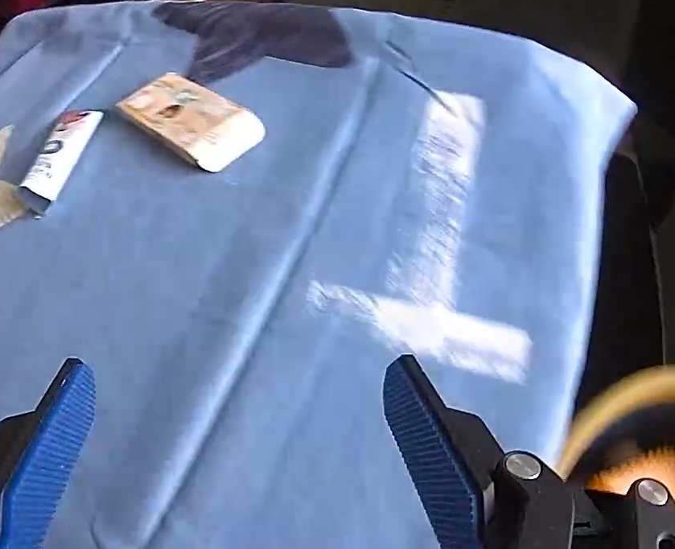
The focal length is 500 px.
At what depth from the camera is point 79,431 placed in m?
0.092

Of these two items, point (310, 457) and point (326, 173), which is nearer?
point (310, 457)

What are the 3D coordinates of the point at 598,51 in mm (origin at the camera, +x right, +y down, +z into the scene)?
(1031, -792, 1556)

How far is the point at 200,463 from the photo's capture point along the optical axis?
0.699 feet

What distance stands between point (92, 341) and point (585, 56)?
1.935 meters

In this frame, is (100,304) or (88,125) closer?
(100,304)

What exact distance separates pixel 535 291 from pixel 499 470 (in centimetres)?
20.3

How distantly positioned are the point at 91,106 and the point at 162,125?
10.8 cm

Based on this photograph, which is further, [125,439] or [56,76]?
[56,76]

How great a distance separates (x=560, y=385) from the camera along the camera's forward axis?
23.3cm

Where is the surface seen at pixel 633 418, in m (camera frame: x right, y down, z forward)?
(0.196, 0.092, 0.271)

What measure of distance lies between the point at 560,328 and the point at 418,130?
0.167 meters

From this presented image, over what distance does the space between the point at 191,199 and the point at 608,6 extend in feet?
5.788

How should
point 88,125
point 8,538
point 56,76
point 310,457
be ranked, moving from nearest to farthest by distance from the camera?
point 8,538, point 310,457, point 88,125, point 56,76

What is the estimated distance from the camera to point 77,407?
0.092 metres

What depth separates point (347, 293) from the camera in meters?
0.266

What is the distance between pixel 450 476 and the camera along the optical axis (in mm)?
82

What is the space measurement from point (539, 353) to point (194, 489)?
0.592 feet

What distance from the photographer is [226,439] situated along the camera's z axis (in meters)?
0.220

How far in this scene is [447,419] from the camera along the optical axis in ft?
0.299

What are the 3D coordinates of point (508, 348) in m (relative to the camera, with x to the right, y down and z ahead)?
(0.089, 0.038, 0.244)

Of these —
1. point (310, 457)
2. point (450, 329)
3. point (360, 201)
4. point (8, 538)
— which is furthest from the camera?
point (360, 201)

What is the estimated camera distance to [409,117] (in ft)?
1.123
